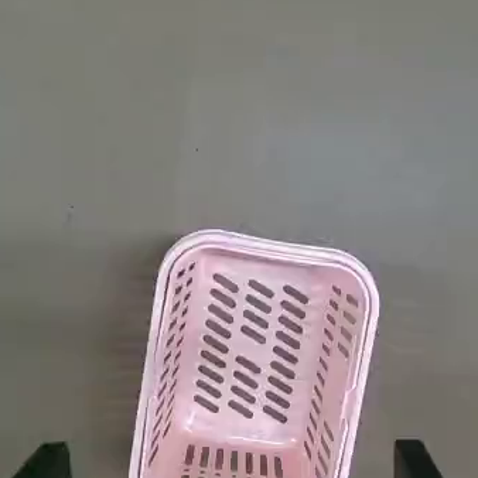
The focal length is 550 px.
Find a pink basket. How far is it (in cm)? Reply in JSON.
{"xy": [263, 325], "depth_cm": 64.4}
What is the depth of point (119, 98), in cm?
61.4
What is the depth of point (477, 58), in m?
0.629
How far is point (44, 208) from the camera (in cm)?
62.0
